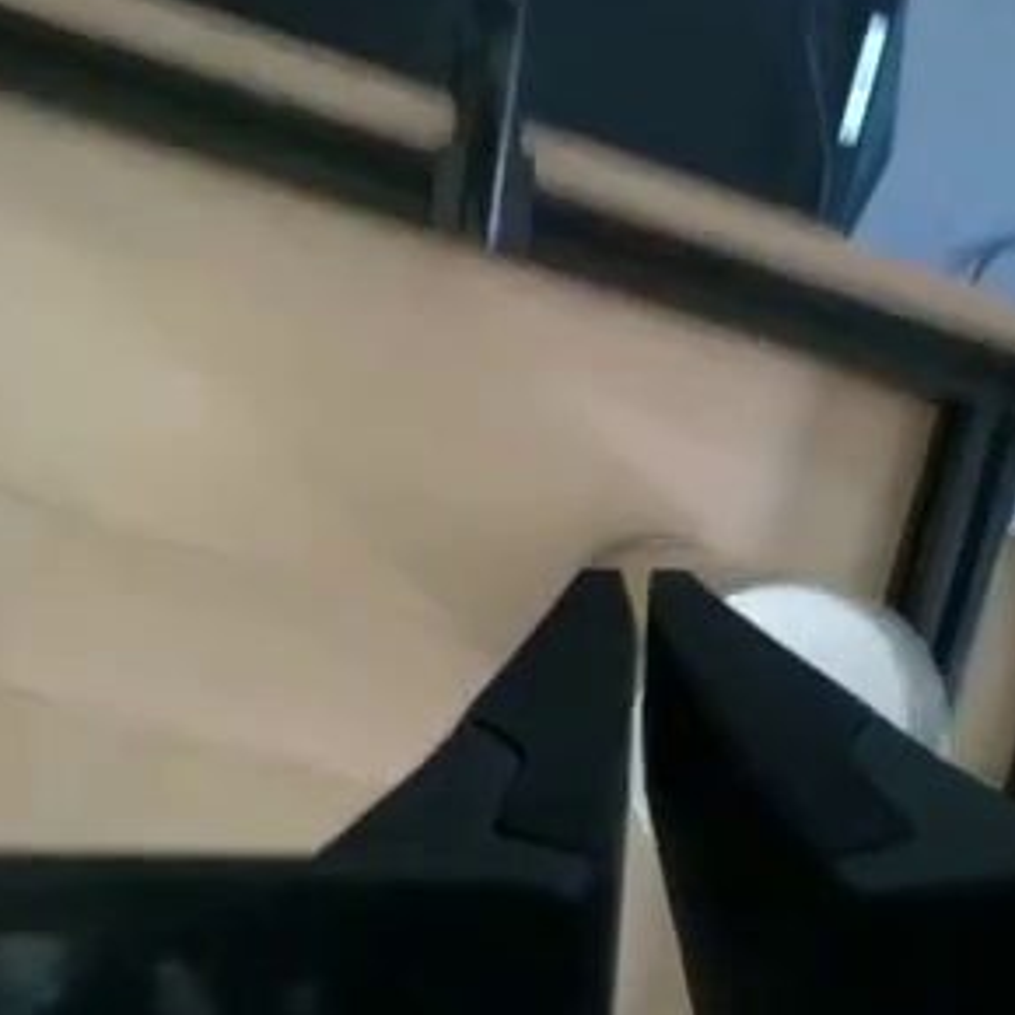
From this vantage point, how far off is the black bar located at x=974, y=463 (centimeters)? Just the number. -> 32.4
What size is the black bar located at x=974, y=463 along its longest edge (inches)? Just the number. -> 2.7
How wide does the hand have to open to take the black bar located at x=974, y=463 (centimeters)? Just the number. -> 2.5
